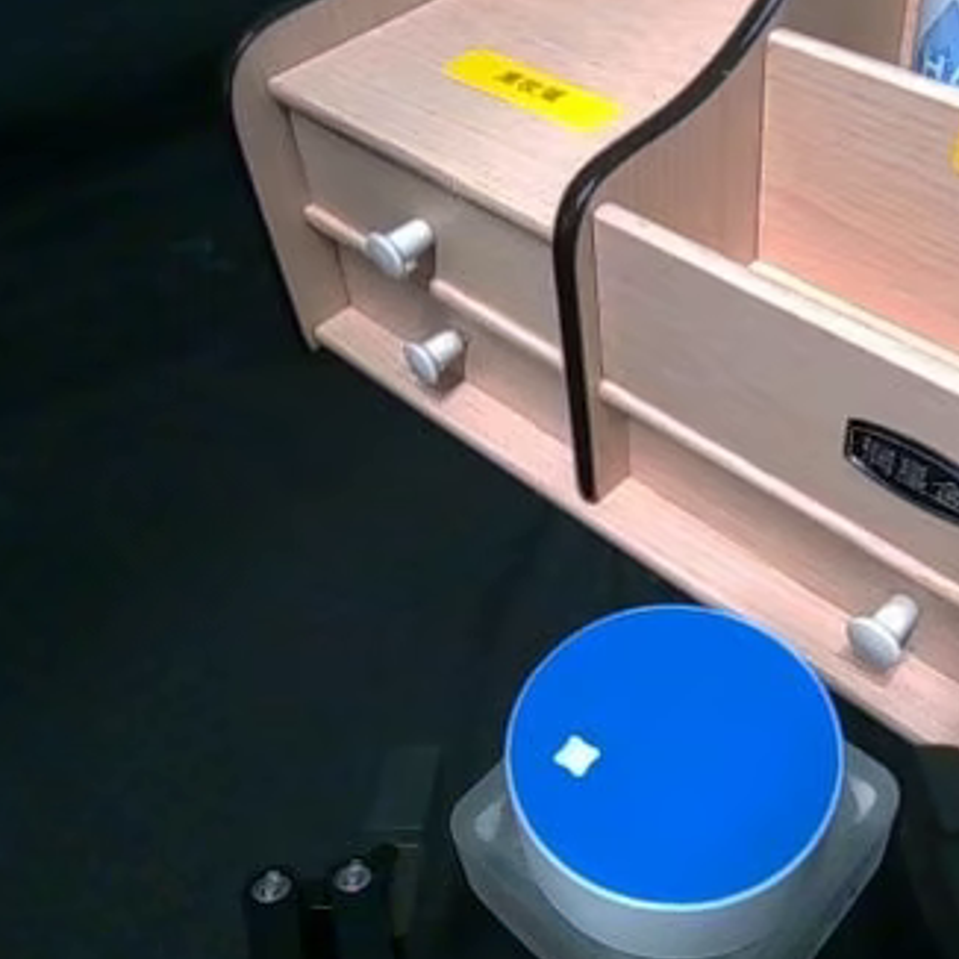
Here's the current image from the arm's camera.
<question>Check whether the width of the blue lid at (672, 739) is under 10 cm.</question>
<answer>yes</answer>
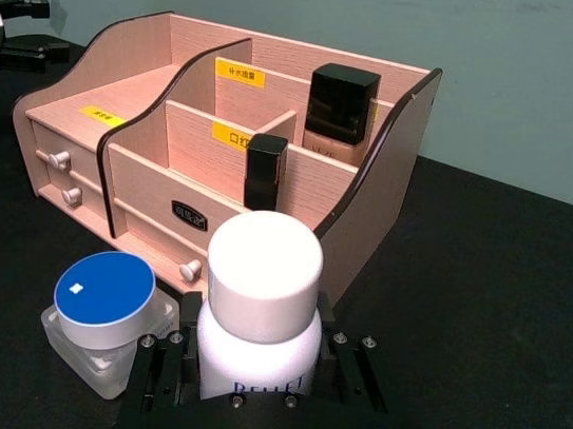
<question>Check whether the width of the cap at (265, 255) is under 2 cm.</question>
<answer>no</answer>
